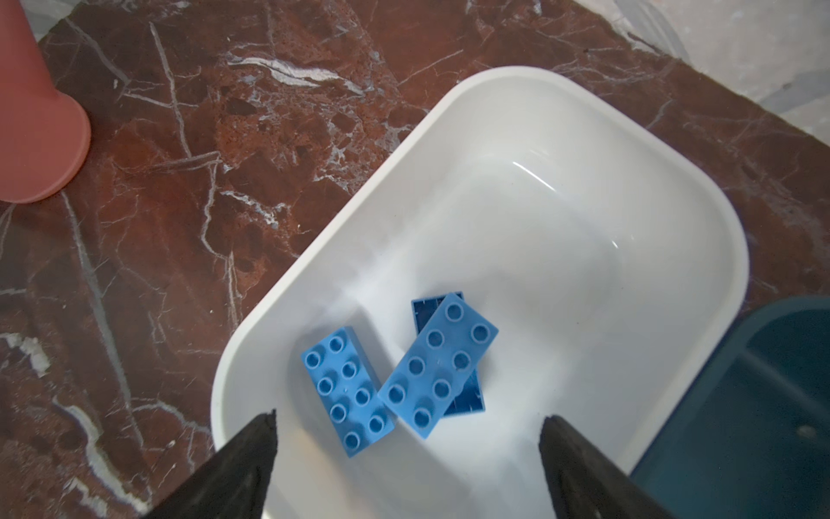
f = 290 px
The z-distance from the camera to the studs-up blue brick at [335, 361] is 174mm.
The side offset from the fingertips to the studs-up blue brick at [335, 361] works out to 43mm left.
